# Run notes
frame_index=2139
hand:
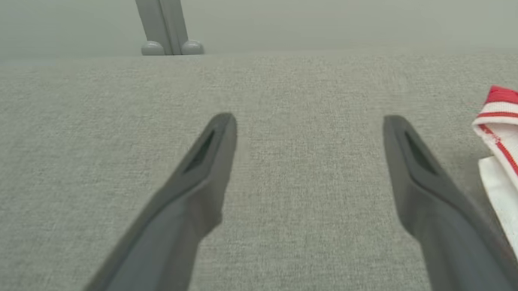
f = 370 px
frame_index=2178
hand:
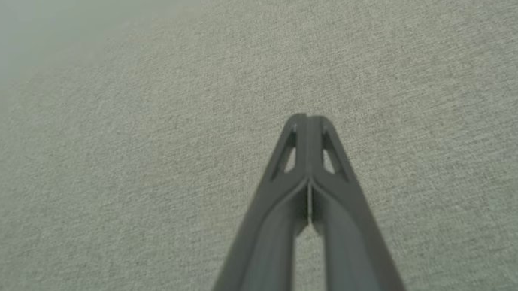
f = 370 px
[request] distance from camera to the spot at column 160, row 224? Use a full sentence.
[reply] The depth of the spot at column 160, row 224 is 20.8 centimetres.
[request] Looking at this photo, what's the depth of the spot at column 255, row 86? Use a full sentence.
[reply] Relative to the camera, the spot at column 255, row 86 sits at a depth of 24.0 centimetres.
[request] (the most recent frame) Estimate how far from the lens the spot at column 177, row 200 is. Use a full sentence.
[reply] The distance from the camera to the spot at column 177, row 200 is 21.3 centimetres.
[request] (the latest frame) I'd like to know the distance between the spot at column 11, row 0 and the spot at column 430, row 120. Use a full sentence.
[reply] The 3D distance between the spot at column 11, row 0 and the spot at column 430, row 120 comes to 84.8 centimetres.
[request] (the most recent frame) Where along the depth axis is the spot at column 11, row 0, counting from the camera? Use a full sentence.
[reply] Measured from the camera, the spot at column 11, row 0 is 73.4 centimetres away.
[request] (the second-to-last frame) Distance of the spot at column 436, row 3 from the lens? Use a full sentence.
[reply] The z-distance from the camera to the spot at column 436, row 3 is 59.3 centimetres.
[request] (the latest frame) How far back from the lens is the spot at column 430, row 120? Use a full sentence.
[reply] The spot at column 430, row 120 lies at roughly 16.8 centimetres from the camera.
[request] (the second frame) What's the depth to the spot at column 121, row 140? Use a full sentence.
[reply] The range from the camera to the spot at column 121, row 140 is 27.4 centimetres.
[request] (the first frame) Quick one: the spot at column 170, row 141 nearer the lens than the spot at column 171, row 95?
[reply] Yes
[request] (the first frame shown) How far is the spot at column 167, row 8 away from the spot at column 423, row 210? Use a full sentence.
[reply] The spot at column 423, row 210 lies at a distance from the spot at column 167, row 8 of about 64.2 centimetres.
